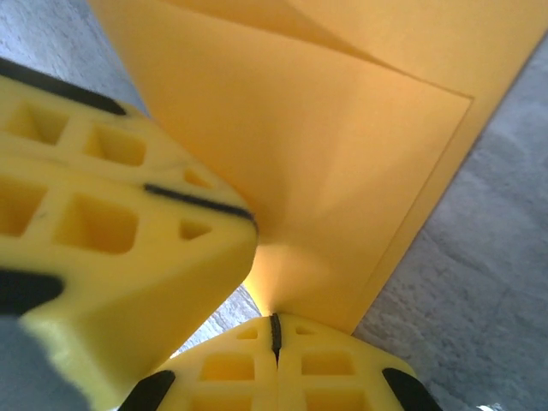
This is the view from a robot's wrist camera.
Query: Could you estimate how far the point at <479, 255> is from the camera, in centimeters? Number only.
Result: 5.5
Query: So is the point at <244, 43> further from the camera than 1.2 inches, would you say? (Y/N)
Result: Y
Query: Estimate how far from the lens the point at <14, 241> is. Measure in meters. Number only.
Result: 0.041
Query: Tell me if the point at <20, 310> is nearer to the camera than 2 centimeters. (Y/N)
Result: N
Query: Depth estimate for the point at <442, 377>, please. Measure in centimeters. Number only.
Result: 6.8
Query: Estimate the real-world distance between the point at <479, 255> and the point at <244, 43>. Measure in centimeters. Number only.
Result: 5.6
